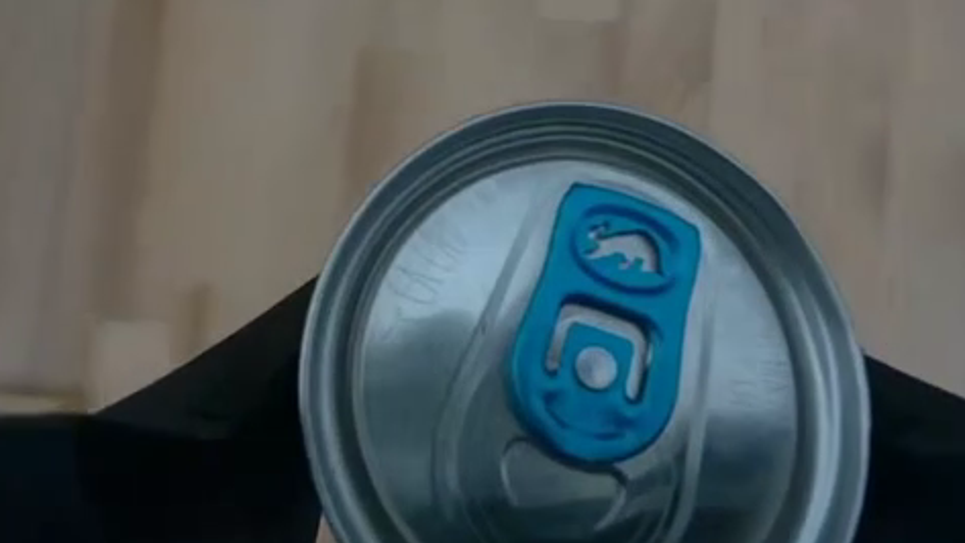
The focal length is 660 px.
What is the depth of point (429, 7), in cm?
35.5
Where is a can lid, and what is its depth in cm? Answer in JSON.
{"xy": [582, 392], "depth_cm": 6.0}
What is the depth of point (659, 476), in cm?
6.1
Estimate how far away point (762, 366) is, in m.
0.068
